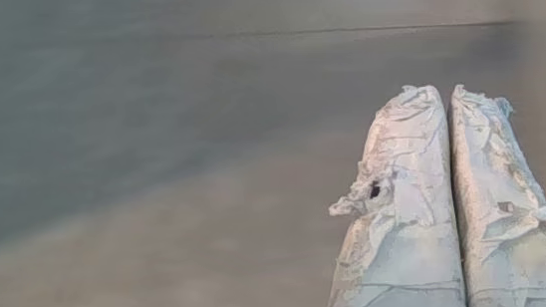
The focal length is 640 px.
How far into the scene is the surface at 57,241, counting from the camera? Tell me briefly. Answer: The surface at 57,241 is at a depth of 39.9 inches.
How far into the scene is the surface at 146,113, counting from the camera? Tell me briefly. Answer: The surface at 146,113 is at a depth of 46.2 inches.
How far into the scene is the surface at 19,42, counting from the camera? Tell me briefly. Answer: The surface at 19,42 is at a depth of 54.4 inches.
